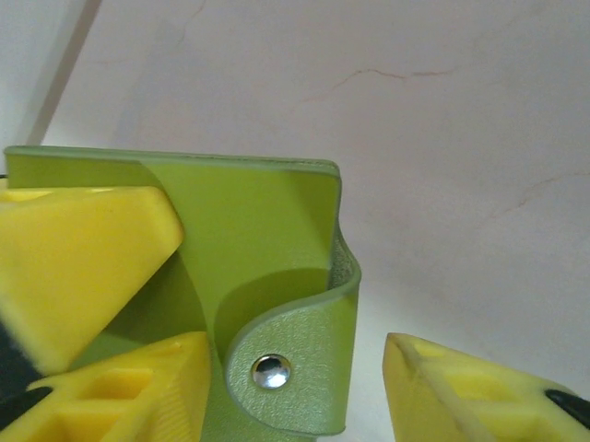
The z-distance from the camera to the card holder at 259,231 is 9.1 cm.
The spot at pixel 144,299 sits 9.7 cm from the camera.
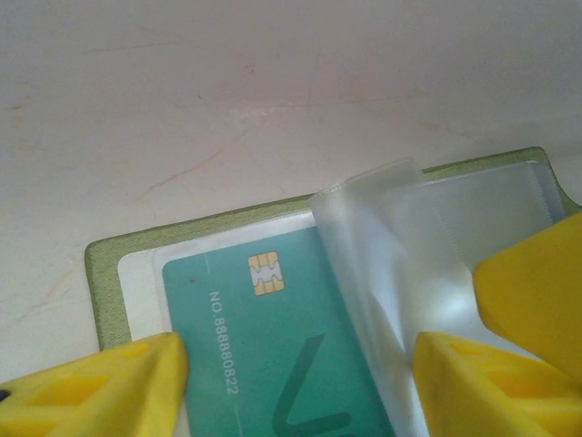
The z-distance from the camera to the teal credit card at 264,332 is 10.3 cm.
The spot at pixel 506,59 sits 14.5 cm from the camera.
